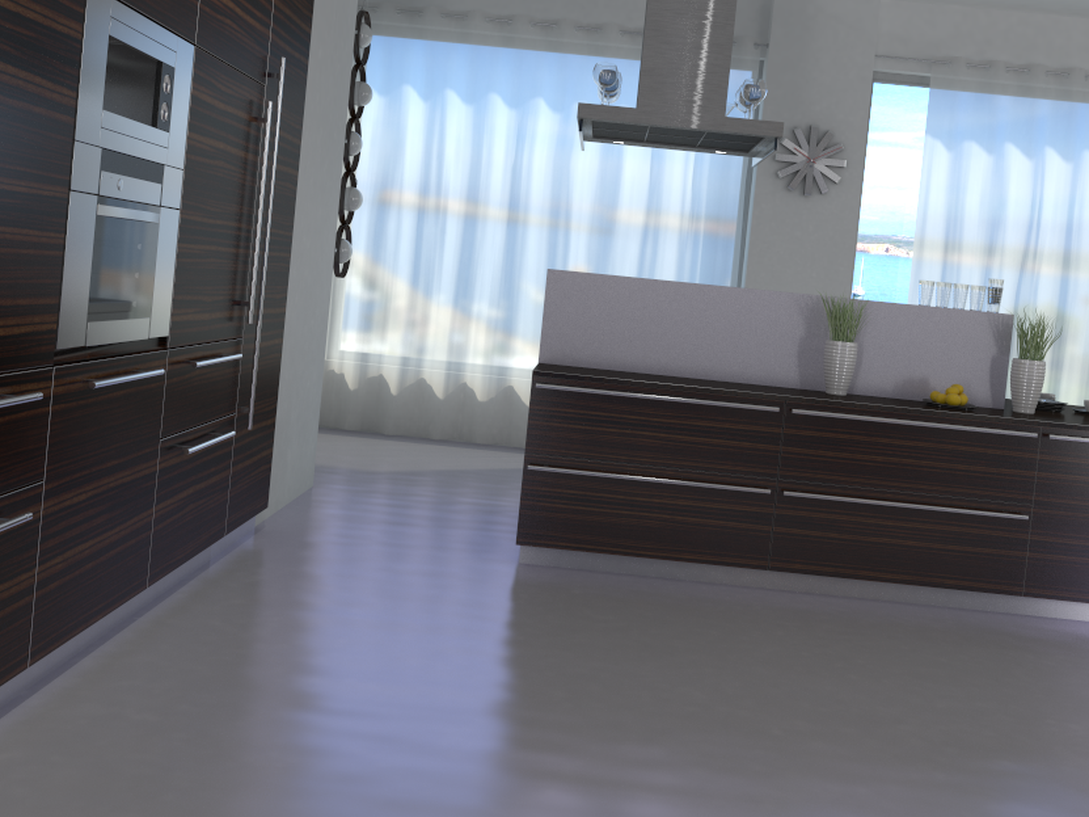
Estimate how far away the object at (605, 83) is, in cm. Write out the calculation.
Edge pixels: (598, 62), (611, 102)
Physical size: about 20.6 cm
Size in pixels = sqrt((611 - 598)^2 + (102 - 62)^2) = 42 px
Focal length: about 1160 px
Distance from the camera = focal length * physical size / size in pixels = 1160 * 20.6 / 42 = 569.0 cm
